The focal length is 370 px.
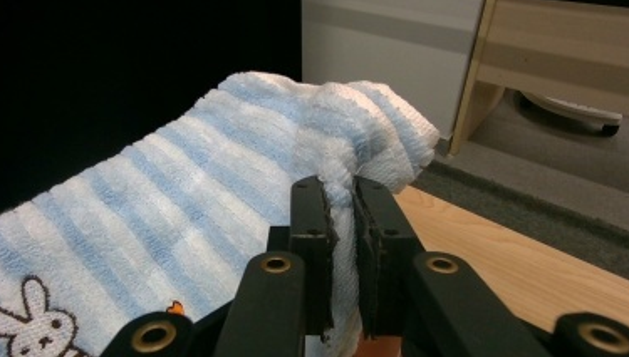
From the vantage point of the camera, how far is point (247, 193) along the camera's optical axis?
0.410 feet

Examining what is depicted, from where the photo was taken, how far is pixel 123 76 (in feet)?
3.804

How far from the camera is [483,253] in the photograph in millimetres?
368

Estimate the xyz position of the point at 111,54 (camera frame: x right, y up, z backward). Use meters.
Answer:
(-0.622, 0.380, -1.099)

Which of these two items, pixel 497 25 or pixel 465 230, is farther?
pixel 497 25

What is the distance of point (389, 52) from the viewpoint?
1355 mm

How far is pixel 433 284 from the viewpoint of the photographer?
6.3 centimetres

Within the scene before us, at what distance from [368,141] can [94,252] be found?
0.296 ft

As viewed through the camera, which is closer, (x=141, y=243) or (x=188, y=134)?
(x=141, y=243)

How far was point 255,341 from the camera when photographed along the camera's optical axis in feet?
0.165

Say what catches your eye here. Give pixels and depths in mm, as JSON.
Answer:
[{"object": "towel", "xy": [202, 201], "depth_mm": 124}]

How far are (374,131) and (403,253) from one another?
52mm

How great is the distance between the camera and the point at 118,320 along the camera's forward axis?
0.095 metres

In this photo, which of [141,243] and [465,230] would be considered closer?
[141,243]

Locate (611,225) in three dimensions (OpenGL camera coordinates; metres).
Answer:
(0.918, -0.146, -1.143)

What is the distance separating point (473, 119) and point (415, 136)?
1.512m

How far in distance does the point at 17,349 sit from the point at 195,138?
93mm

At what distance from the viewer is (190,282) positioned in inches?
4.09
